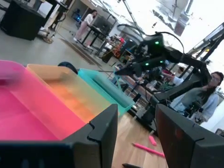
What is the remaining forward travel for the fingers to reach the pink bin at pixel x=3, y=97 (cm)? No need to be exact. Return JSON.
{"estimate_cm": 20}
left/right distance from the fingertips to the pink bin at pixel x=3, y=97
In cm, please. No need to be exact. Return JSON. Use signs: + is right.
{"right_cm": -28}
